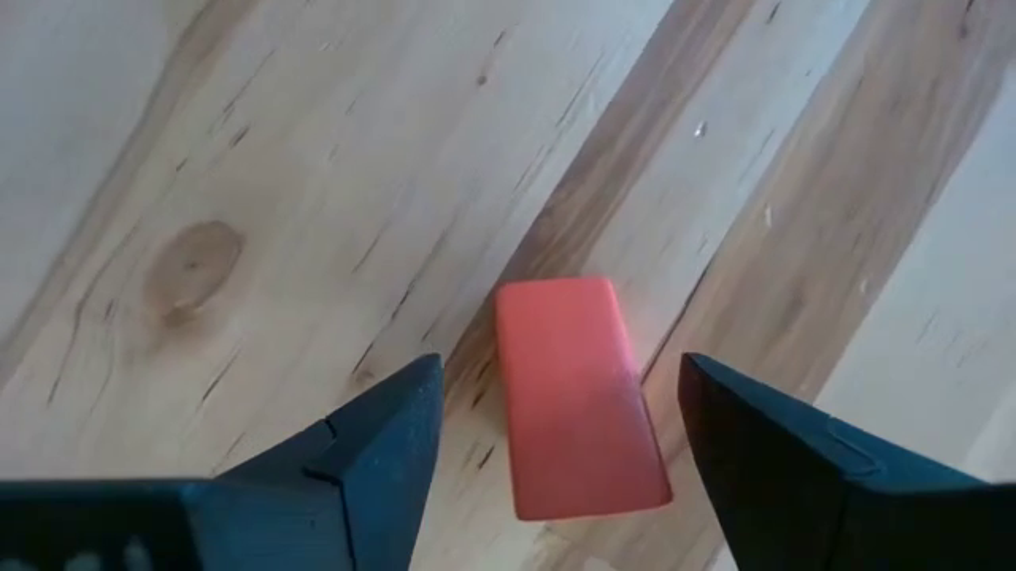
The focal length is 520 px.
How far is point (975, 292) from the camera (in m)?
0.136
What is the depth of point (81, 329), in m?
0.124
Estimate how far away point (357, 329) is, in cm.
12.8
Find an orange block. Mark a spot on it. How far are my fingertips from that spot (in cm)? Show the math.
Where the fingertips would meet: pixel (568, 373), depth ~ 10.9 cm
Orange block: pixel (583, 451), depth ~ 9.8 cm
Forward = object depth - fingertip depth = 9.8 - 10.9 = -1.1 cm
Right of the fingertips ~ 0.2 cm
Down from the fingertips ~ 1.3 cm
Total distance = sqrt(forward**2 + right**2 + down**2) = sqrt((-1.1)**2 + 0.2**2 + 1.3**2) = 1.7 cm
